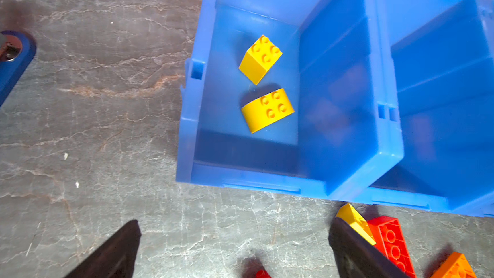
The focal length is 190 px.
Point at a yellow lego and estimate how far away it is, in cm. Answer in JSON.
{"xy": [264, 53], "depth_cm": 22.1}
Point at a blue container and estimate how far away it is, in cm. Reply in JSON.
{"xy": [308, 1], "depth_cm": 24.8}
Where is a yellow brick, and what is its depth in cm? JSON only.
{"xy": [348, 213], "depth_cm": 22.8}
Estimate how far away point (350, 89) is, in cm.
17.6
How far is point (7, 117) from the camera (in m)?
0.188
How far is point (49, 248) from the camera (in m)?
0.173
